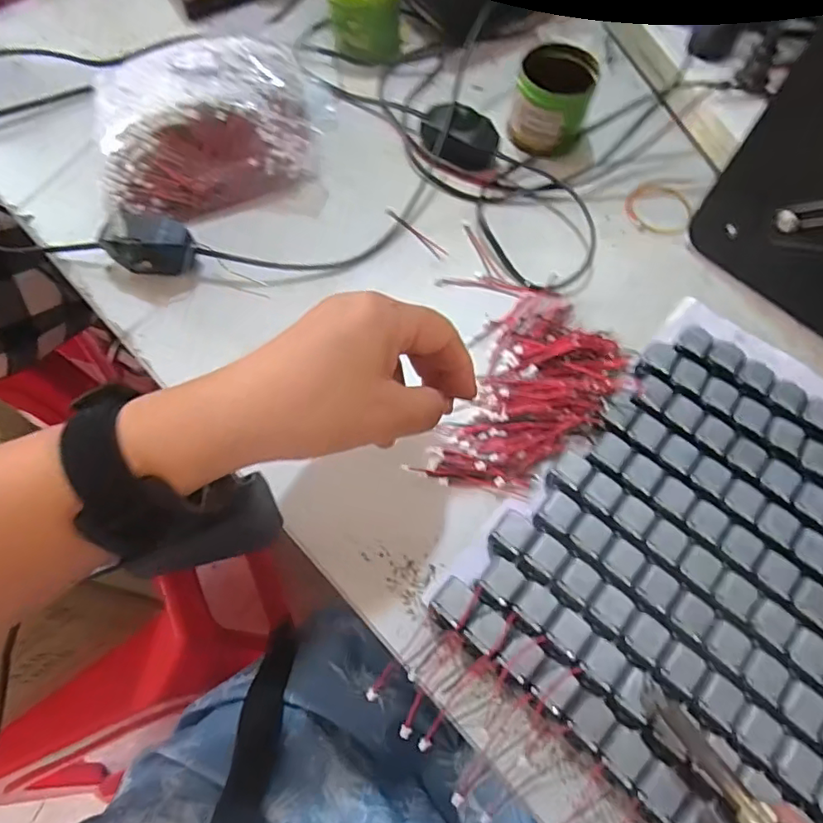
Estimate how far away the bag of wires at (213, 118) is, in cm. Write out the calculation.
Edges: (96, 116), (331, 116)
Actual span ≈ 16.6 cm
Apparent span = 331 - 96 = 235 px
Focal length ≈ 560 px
Depth = focal length · actual span / apparent span = 560 · 16.6 / 235 = 39.6 cm
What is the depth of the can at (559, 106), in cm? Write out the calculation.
Edges: (571, 44), (532, 156)
Actual span ≈ 8.5 cm
Apparent span = √((571 - 532)² + (156 - 44)²) = 119 px
Depth = focal length · actual span / apparent span = 560 · 8.5 / 119 = 40.0 cm
